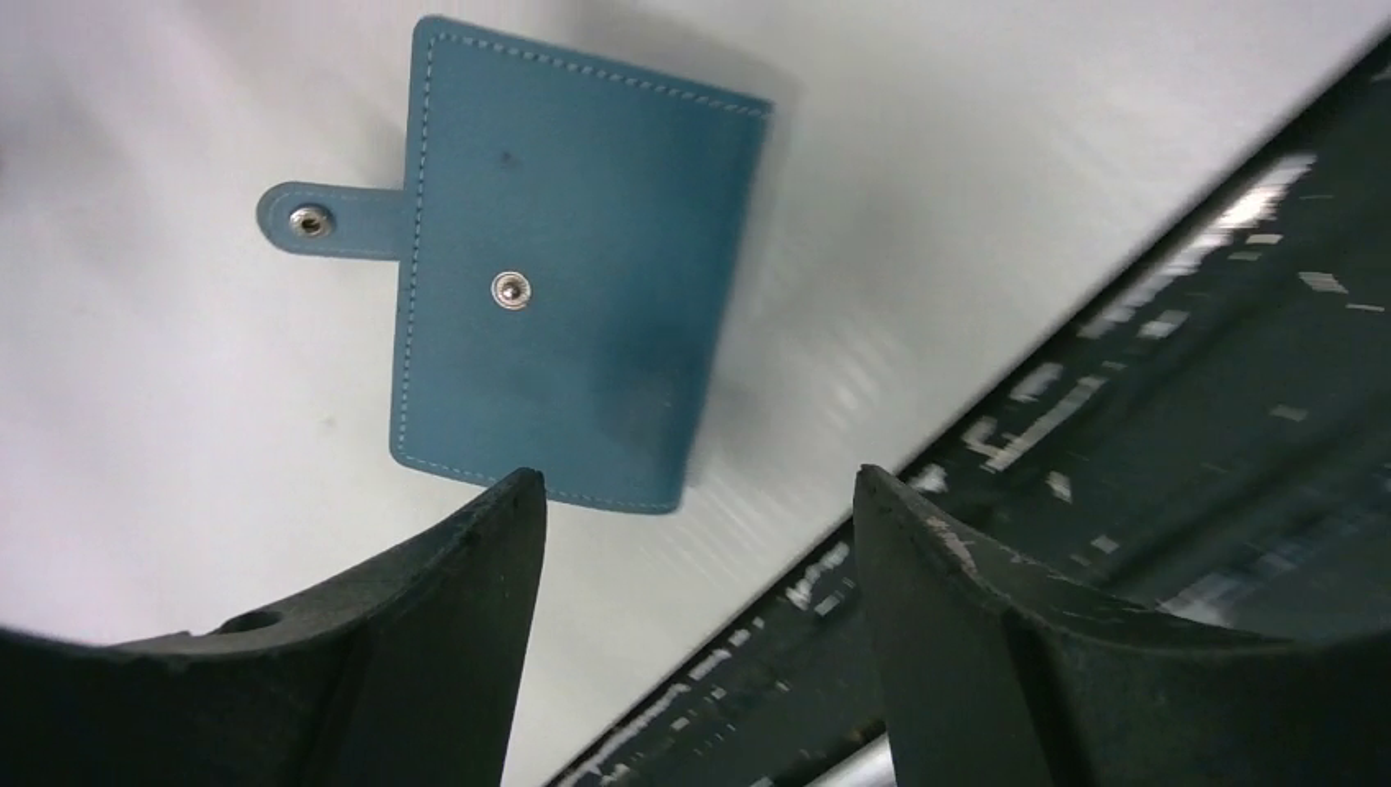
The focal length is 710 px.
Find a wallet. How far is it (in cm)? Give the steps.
Position in the image: (558, 228)
Opposite edges: (438, 475), (544, 45)
Size in the image = √((544 − 438)² + (475 − 45)²) = 443 px
Actual size ≈ 10.0 cm
Distance from the camera = focal length × actual size / size in the image = 710 × 10.0 / 443 = 16.0 cm
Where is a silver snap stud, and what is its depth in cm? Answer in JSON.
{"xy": [509, 282], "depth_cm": 15.5}
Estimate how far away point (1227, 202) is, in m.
0.13
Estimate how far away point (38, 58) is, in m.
0.26
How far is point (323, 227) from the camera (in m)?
0.18
